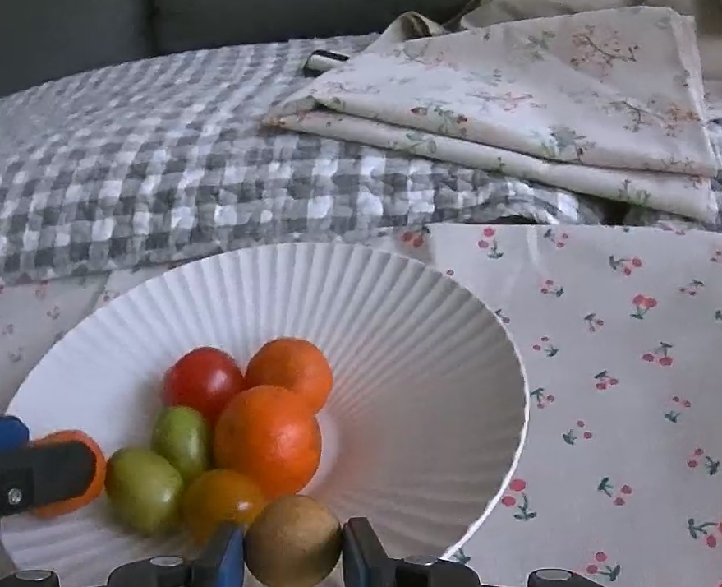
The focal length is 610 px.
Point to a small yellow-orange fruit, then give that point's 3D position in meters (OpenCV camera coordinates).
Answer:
(223, 501), at (-0.044, 0.066, 0.183)

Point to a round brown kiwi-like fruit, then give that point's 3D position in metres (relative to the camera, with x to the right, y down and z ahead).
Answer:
(295, 543), at (-0.014, 0.053, 0.123)

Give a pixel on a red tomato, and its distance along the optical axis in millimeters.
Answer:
(202, 382), 238 millimeters

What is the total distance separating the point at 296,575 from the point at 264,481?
0.084 meters

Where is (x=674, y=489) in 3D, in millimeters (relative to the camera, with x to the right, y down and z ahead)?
(119, 68, 199)

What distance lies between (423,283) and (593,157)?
0.162 m

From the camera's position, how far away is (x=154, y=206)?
1.282 feet

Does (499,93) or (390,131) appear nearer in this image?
(390,131)

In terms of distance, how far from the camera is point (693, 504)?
19.1cm

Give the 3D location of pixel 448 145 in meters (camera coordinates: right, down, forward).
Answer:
(0.055, -0.093, 0.374)

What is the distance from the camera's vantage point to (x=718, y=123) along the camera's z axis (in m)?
0.375

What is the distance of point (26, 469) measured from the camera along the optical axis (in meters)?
0.147

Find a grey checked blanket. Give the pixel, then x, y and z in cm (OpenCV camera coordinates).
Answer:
(98, 189), at (-18.3, -7.8, 40.3)

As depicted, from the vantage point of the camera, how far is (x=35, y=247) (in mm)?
393

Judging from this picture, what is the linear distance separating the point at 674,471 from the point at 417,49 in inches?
17.17

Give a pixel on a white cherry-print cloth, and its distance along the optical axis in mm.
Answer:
[664,395], 237 mm

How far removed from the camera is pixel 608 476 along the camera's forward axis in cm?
21.3

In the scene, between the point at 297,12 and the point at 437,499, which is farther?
the point at 297,12

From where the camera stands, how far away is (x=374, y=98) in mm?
394

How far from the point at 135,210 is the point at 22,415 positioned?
0.639ft

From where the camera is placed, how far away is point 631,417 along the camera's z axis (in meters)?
0.232

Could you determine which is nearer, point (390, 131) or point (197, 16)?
point (390, 131)
